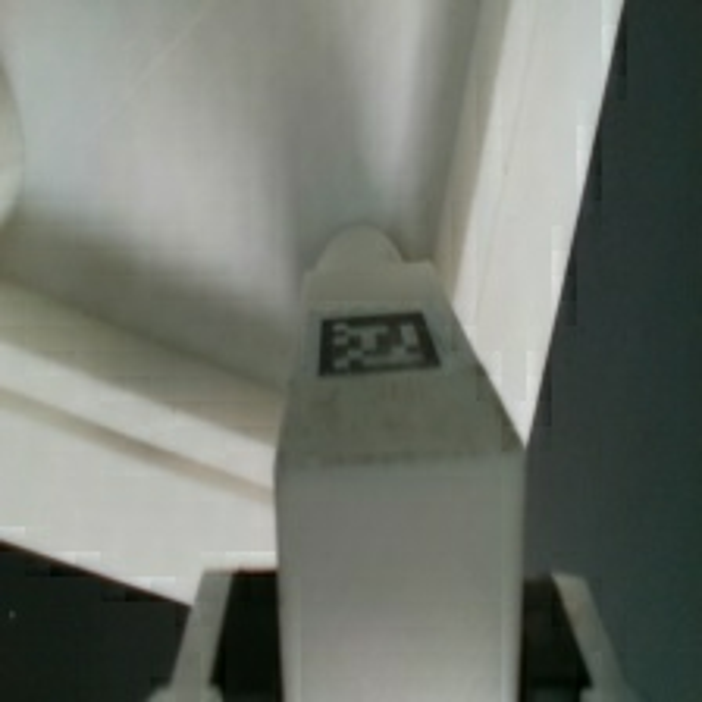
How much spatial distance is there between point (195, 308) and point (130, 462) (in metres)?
0.032

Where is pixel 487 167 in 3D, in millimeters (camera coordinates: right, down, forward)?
(32, -25, 122)

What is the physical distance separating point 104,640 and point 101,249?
73 millimetres

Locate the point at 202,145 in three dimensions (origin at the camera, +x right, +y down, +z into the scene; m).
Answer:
(-0.043, -0.031, 0.139)

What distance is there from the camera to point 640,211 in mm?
156

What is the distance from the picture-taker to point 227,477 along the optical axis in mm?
128

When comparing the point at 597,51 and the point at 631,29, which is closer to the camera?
the point at 597,51

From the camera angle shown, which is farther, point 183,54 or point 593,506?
point 593,506

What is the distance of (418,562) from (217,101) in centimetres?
10.4

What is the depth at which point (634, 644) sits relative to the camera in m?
0.181

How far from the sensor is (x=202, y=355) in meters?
0.147

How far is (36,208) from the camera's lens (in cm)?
13.7

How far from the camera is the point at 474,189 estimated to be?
0.123m

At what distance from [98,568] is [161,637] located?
41 millimetres

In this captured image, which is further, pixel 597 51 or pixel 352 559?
pixel 597 51

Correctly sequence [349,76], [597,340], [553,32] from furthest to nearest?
1. [597,340]
2. [349,76]
3. [553,32]

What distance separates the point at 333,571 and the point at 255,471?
7.2 cm

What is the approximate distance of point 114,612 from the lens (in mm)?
161

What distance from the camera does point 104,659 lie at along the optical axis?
16.2 cm

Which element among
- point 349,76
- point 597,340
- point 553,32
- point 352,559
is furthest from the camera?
point 597,340

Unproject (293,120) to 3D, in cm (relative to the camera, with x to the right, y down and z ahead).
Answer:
(-1.8, -3.6, 14.0)

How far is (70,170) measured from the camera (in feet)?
0.449
